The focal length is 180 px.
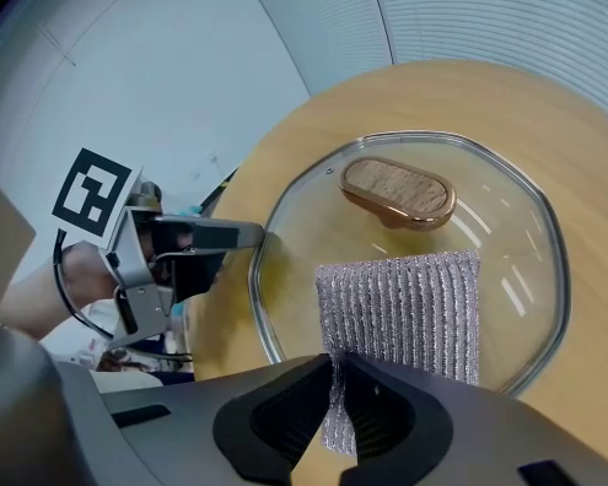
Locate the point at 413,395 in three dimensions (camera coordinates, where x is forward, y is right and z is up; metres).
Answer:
(0.048, 0.040, -0.058)

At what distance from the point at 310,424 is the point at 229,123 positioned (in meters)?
2.142

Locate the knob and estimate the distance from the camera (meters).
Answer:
(399, 193), 0.087 meters

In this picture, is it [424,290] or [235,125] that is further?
[235,125]

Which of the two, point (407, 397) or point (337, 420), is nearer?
point (407, 397)

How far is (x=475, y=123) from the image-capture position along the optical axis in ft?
0.548

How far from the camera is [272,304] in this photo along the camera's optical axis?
174mm

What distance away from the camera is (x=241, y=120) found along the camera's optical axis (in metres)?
1.678

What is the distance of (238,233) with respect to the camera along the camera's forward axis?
176 millimetres

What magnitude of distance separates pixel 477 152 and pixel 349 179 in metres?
0.173

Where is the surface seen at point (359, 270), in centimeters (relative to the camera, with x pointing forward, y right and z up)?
(10.2, 3.1, -1.6)

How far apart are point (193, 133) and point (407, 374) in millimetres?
2161

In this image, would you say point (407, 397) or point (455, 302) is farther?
point (455, 302)

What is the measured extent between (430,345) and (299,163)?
0.274 meters

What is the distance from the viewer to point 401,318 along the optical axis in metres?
0.087

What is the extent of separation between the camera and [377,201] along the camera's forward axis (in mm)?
91

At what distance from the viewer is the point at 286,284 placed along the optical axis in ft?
0.579

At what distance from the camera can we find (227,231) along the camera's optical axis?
16.8 centimetres
